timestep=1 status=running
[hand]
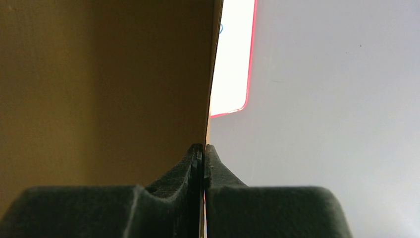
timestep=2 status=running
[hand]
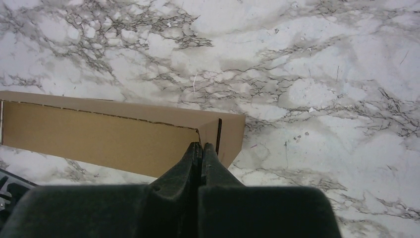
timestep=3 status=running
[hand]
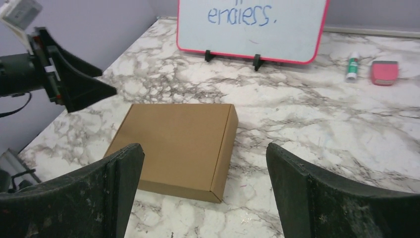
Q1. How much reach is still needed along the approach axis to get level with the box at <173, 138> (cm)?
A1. roughly 16.6 cm

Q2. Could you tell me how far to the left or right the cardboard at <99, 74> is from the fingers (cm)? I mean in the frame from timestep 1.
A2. left 9.1 cm

